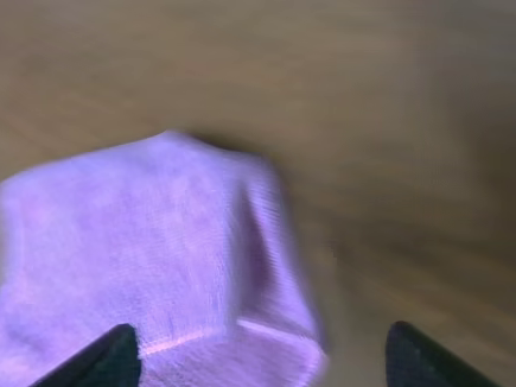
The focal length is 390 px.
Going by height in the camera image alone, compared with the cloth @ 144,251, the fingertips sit lower.
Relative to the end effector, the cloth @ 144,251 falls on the left.
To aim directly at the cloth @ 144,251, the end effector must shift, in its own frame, down.
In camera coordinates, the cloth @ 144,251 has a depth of 214 mm.
